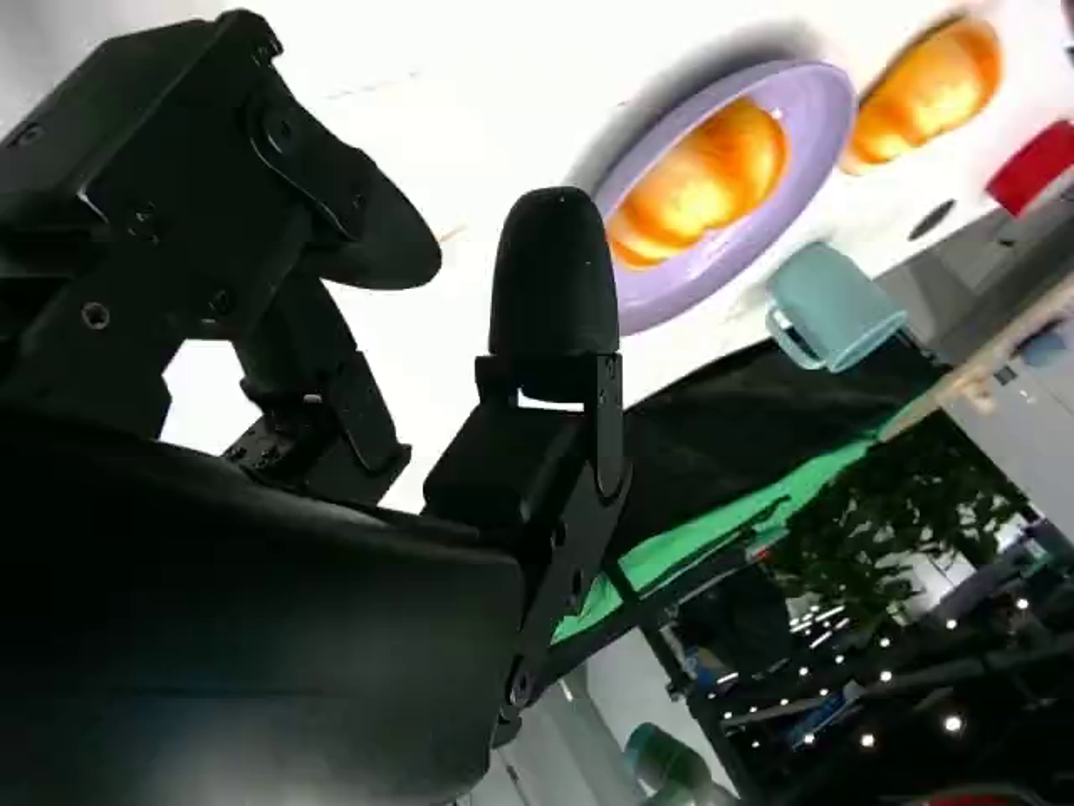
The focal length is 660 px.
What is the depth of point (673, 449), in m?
1.019
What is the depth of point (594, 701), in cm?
176.7
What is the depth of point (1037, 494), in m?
2.146
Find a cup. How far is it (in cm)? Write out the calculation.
Position in the image: (823, 294)
Edges: (779, 267), (866, 354)
Apparent size = sqrt((866 - 779)^2 + (354 - 267)^2) = 123 px
True size: about 10.9 cm
Distance = focal length * true size / apparent size = 660 * 10.9 / 123 = 58.5 cm
